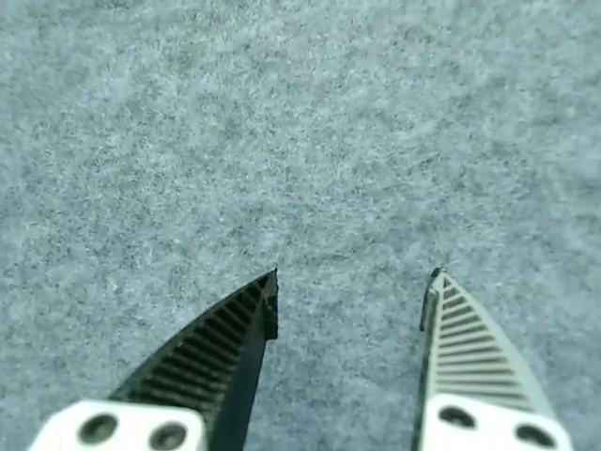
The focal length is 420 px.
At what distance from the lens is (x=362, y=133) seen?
13.9 cm

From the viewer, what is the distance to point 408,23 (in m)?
0.14

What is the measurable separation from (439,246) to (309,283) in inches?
1.68

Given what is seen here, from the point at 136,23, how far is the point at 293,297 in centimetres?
11.6

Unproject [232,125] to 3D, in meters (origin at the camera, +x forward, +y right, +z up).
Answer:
(0.147, -0.024, 0.035)

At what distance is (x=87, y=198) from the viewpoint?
6.13 inches

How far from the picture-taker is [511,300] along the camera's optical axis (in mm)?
127

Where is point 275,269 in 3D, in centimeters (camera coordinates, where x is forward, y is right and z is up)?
(14.0, -0.8, -1.4)

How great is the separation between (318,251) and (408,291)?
0.102 feet

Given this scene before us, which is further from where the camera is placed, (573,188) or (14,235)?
(14,235)

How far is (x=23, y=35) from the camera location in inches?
6.51

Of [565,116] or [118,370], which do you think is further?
[118,370]

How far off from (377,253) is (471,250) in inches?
1.12

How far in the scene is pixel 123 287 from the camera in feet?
0.49

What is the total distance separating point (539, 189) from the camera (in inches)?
5.04

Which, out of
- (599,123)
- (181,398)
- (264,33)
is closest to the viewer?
(181,398)

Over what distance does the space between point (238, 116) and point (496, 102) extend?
0.274 ft

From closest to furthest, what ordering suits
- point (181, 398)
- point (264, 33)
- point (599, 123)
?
point (181, 398) < point (599, 123) < point (264, 33)

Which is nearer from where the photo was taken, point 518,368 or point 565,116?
point 518,368

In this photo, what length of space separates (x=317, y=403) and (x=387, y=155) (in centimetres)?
8.2

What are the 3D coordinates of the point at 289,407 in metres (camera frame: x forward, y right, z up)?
(0.137, -0.004, -0.058)

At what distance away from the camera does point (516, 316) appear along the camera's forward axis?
127 mm

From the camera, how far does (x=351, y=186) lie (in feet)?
0.45
